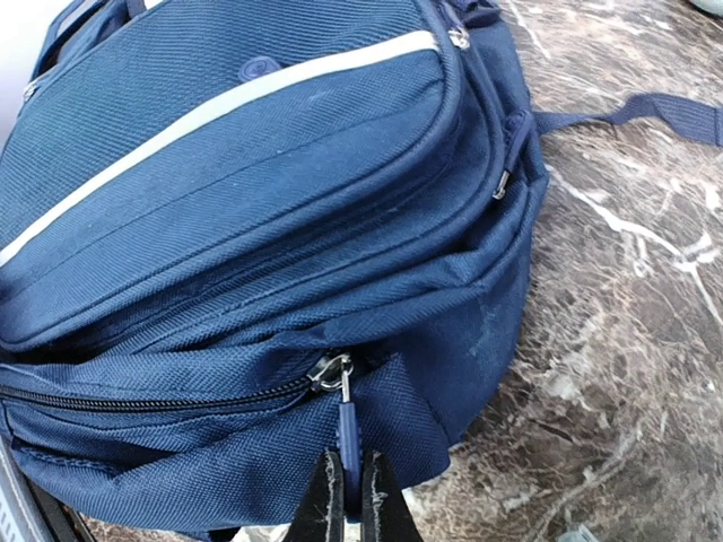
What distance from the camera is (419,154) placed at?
0.100m

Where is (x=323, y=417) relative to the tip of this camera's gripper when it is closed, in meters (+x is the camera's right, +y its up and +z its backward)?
(-0.008, 0.013, -0.006)

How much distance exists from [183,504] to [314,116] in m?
0.124

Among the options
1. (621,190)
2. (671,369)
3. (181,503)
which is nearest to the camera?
(181,503)

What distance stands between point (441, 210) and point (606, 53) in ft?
0.700

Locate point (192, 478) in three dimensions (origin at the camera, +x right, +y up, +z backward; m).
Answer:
(-0.047, -0.061, -0.097)

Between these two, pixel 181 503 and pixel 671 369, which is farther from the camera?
pixel 671 369

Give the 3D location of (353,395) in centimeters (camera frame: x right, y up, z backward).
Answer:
(0.0, -3.3, -9.9)

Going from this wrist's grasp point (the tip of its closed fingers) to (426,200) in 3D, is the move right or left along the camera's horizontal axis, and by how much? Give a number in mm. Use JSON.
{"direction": "right", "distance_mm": 21}

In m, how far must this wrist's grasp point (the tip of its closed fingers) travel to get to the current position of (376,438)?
0.011

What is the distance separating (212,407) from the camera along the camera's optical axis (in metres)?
0.100

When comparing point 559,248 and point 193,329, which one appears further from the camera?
point 559,248

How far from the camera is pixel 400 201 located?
0.350 feet

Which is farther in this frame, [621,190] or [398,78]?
[621,190]

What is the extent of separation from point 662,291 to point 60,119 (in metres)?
0.283

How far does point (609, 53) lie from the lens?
0.629 feet

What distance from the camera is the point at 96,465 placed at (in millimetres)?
104

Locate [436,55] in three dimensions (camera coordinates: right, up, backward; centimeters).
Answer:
(2.7, 6.8, -10.6)

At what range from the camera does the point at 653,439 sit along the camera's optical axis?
0.119 m

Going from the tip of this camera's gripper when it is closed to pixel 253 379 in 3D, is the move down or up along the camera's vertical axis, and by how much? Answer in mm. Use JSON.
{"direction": "up", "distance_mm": 23}

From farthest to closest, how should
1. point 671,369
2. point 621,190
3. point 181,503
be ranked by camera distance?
point 621,190 > point 671,369 > point 181,503

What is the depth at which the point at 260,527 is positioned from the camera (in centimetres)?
15.2

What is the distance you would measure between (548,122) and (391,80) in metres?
0.123

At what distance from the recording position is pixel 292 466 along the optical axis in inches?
3.91

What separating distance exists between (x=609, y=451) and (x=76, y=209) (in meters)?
0.231

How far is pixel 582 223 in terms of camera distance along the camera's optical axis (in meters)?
0.162

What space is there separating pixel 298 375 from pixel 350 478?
0.107 ft
